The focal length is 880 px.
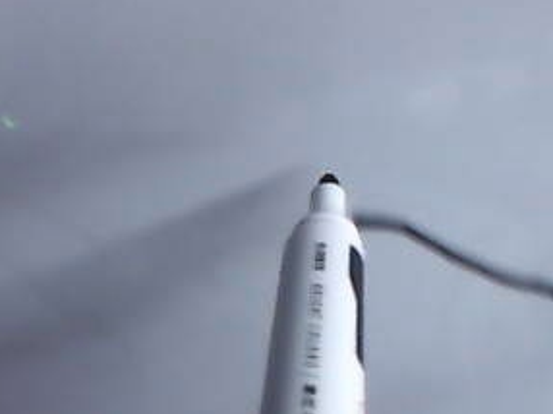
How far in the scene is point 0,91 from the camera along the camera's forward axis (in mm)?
230

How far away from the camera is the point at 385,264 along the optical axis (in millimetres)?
217

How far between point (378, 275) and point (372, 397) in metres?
0.037

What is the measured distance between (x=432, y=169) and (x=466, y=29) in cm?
3.3

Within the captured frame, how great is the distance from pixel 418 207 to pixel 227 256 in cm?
5.3

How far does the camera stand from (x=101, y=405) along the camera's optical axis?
259 mm

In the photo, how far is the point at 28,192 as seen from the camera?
240 millimetres

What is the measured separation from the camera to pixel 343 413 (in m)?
0.125

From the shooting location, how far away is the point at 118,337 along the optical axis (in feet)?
0.817

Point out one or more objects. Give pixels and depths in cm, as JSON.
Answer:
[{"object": "marker pen", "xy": [306, 401], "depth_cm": 12.5}]

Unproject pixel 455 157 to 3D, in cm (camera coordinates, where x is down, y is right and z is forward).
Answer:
(-1.2, 4.2, 20.2)

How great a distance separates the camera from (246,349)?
0.787 ft

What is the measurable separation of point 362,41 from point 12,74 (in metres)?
0.088

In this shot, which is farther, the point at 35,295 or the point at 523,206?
the point at 35,295

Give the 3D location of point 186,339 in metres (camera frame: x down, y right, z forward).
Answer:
(0.036, -0.024, 0.244)

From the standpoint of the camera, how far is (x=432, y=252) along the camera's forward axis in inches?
8.36
